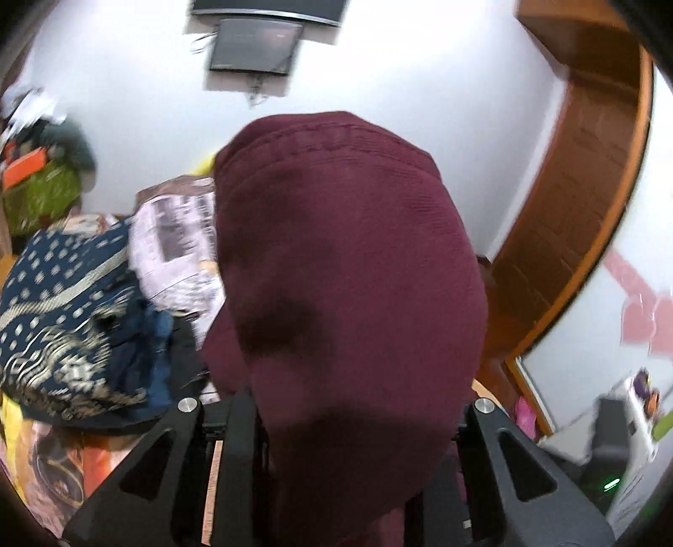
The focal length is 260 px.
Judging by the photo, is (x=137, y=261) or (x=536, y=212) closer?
(x=137, y=261)

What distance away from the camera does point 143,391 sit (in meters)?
0.215

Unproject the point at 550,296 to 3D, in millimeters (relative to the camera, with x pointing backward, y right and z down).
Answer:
(-1364, 1501, 170)

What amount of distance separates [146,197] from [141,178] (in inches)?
35.16

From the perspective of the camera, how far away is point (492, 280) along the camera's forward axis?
1877 mm

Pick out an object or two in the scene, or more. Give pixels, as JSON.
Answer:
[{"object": "wall screen", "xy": [257, 47]}, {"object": "patterned blue cloth", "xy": [62, 319]}, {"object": "wooden door", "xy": [581, 203]}]

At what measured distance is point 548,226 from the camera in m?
1.395

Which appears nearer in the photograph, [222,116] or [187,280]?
[187,280]

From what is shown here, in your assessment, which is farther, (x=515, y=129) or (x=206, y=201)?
(x=515, y=129)

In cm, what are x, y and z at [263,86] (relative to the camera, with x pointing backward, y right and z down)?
(-91.7, -33.8, -84.5)

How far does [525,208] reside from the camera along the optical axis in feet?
5.218

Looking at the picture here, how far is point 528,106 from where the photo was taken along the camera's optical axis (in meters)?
1.137

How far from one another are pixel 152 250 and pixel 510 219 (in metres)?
2.237

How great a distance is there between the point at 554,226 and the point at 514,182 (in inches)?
17.92

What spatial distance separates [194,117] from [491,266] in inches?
92.60

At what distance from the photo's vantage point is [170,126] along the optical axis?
0.902m

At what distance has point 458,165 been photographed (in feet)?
4.523

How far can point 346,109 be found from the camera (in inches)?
42.30
